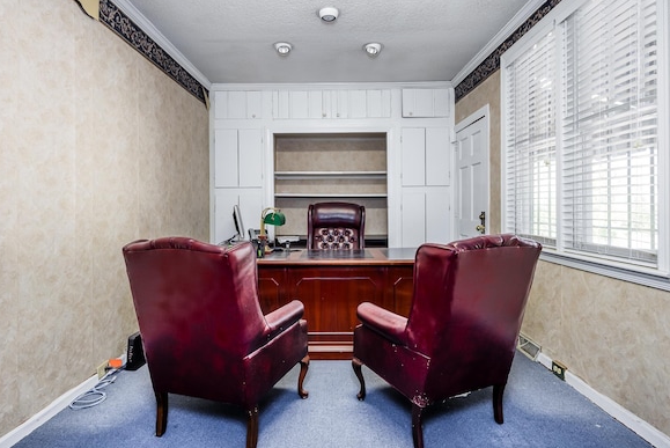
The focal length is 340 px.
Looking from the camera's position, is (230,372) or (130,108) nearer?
(230,372)

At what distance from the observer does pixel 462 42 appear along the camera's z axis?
317 centimetres

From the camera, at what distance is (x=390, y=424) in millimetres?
1799

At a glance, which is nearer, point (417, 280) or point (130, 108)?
point (417, 280)

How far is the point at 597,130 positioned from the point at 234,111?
3738mm

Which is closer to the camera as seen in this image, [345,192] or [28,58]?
[28,58]

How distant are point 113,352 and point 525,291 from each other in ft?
8.74

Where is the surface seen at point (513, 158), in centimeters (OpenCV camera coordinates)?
(156, -58, 298)

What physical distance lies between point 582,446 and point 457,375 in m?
0.72

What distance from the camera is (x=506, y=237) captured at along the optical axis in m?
1.44

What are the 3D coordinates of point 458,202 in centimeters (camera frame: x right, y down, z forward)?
(151, -27, 418)

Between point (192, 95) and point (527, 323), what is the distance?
3.95 metres

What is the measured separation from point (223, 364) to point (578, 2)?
286 centimetres

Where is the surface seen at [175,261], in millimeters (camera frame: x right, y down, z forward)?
(-641, 148, 1395)

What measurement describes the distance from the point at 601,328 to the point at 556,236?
2.16 feet

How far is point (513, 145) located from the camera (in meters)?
2.96

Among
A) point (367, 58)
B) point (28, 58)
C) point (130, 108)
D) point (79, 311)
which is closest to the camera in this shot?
point (28, 58)

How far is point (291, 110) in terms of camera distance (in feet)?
14.0

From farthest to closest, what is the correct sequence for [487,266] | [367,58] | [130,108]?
1. [367,58]
2. [130,108]
3. [487,266]

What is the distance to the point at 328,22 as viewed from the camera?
2788 millimetres

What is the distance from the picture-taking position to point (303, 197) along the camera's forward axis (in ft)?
15.5

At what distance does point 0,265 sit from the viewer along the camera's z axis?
1648 mm

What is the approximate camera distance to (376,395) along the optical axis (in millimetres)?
2071
